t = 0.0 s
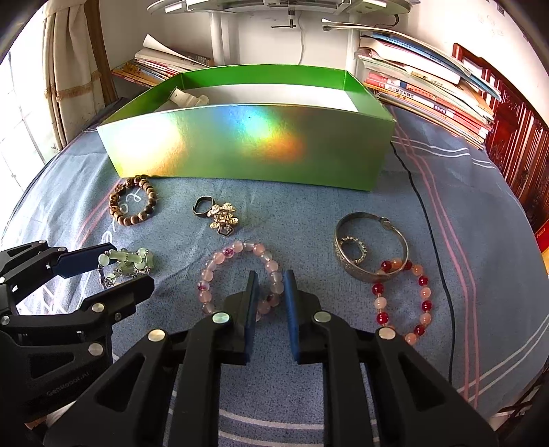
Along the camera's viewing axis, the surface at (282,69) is 10.0 inches out.
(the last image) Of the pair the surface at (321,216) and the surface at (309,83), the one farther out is the surface at (309,83).
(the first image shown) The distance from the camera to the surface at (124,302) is 3.6 inches.
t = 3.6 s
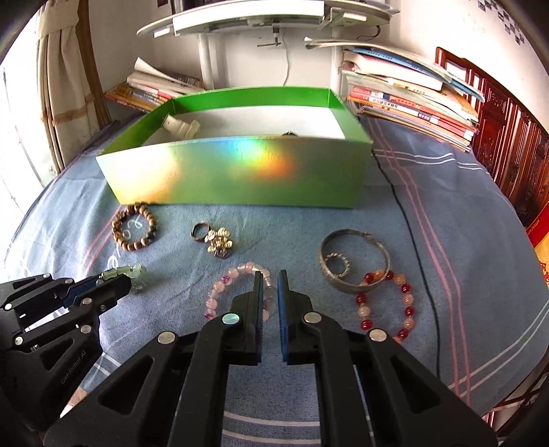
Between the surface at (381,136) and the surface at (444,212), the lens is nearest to the surface at (444,212).
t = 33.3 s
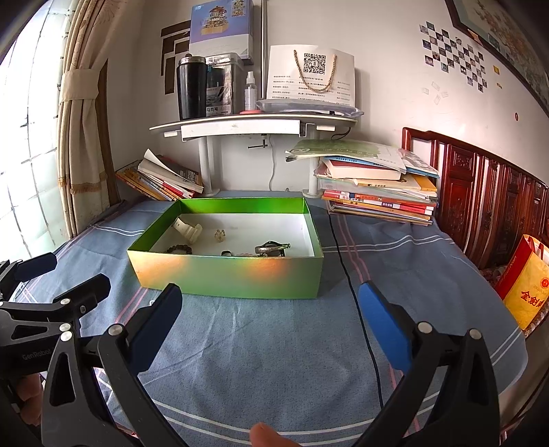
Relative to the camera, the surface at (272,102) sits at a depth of 15.7 inches.
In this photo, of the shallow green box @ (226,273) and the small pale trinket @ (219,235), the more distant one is the small pale trinket.
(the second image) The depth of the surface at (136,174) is 7.0 inches.
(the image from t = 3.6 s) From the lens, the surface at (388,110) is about 13.5 inches away.
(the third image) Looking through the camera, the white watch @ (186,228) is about 14.5 inches away.
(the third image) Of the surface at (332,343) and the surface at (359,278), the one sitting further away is the surface at (359,278).
